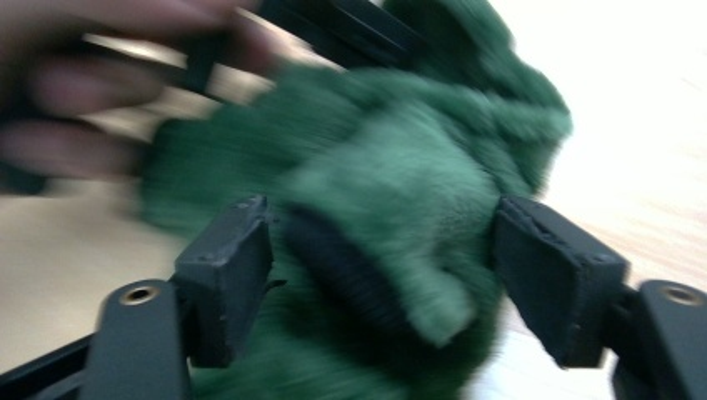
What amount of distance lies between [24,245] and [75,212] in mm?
22

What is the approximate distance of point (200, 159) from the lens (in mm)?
137

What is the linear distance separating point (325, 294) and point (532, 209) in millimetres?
56

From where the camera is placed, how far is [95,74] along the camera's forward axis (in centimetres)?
11.3

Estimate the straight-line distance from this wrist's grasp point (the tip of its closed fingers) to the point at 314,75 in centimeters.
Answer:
5.4

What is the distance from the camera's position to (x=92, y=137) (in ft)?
0.41

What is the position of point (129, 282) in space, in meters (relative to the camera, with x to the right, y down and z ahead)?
(-0.088, 0.033, 0.142)

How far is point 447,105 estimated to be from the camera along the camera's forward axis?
0.11 meters

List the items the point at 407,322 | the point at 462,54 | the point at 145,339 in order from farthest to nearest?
the point at 462,54 > the point at 407,322 > the point at 145,339

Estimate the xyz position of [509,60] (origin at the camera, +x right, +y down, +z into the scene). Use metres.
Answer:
(0.054, -0.048, 0.124)

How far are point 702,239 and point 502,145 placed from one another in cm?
10.2

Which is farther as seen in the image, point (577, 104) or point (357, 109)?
point (577, 104)

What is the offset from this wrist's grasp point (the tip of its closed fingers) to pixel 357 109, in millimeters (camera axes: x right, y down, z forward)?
(-7, -35, 1)

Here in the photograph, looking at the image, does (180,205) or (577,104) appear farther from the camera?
(577,104)

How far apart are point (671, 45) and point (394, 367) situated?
244mm

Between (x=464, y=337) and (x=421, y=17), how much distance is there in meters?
0.11

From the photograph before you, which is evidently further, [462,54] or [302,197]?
[462,54]

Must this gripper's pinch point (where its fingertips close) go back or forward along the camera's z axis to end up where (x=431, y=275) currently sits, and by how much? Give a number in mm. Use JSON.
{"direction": "back", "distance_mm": 20}

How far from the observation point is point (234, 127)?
13.1cm

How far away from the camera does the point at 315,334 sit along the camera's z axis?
0.311 feet

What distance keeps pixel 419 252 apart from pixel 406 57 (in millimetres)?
75

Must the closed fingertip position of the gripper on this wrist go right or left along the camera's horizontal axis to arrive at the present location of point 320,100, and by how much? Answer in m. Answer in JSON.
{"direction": "left", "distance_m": 0.019}

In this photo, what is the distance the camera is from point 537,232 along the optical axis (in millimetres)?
75

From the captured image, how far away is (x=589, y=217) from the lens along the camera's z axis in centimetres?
14.9

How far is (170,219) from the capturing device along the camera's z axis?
13.9 cm

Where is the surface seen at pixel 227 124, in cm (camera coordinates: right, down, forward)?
(-4.6, -2.8, 13.2)

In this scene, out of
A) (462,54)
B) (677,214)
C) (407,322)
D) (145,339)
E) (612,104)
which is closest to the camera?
(145,339)
